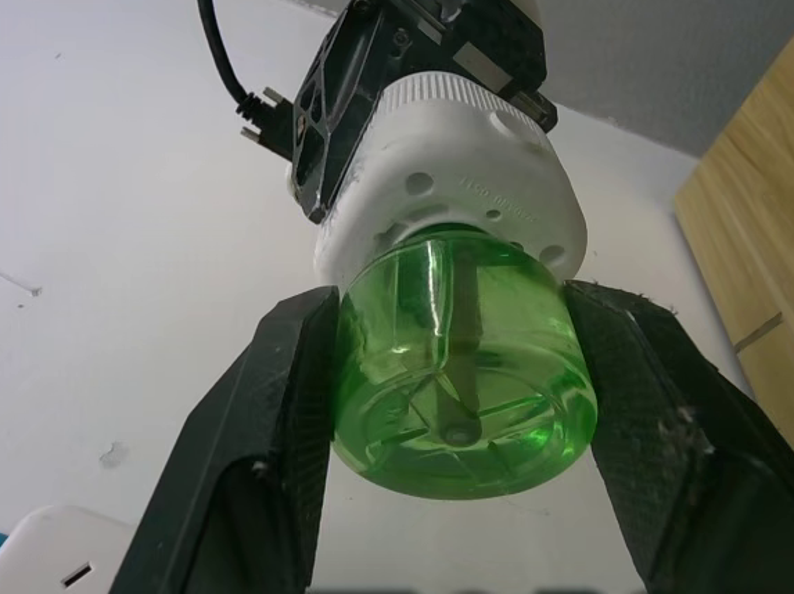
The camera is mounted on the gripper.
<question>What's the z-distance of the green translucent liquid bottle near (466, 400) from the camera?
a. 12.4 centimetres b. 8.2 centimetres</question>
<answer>b</answer>
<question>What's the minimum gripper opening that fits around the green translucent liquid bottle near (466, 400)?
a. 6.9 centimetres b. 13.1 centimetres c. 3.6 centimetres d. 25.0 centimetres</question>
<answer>c</answer>
